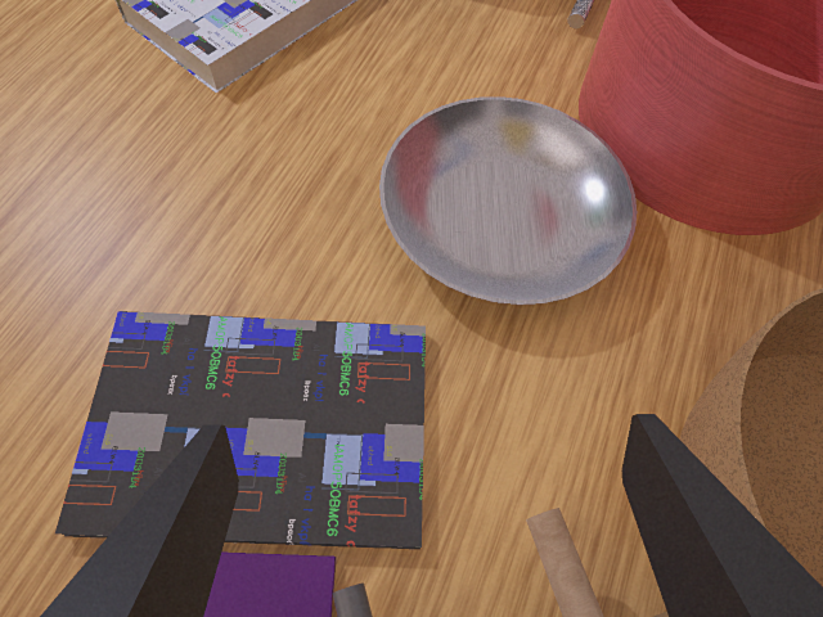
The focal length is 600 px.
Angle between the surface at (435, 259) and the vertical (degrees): 54
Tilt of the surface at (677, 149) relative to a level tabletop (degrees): 89
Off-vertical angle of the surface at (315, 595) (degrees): 90
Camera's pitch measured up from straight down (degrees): 28
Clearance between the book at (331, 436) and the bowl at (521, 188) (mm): 31
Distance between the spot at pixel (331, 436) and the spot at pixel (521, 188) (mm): 243
